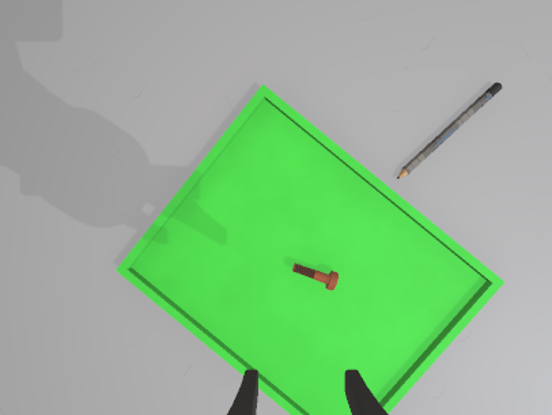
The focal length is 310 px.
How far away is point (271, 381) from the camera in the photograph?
259mm

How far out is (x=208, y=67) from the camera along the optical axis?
262 millimetres

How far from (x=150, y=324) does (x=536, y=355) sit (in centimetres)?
32.5

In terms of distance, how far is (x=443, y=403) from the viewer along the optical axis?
0.26 metres

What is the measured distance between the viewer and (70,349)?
10.60 inches

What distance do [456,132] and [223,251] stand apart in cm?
21.4

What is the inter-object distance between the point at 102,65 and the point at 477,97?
0.31 metres

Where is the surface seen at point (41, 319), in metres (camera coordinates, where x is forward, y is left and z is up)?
(0.270, 0.206, -0.098)

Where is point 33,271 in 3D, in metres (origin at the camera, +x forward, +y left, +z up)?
(0.270, 0.212, -0.056)

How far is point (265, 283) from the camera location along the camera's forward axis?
10.18 inches

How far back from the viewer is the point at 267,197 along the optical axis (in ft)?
0.85

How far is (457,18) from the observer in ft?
0.83

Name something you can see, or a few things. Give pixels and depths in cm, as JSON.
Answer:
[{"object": "tray", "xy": [322, 225], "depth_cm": 25.6}, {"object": "bolt", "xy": [318, 275], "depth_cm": 24.5}, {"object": "pencil", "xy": [450, 129], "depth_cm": 24.7}]

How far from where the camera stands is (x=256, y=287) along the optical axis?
0.26 meters

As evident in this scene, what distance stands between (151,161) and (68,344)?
0.18 meters
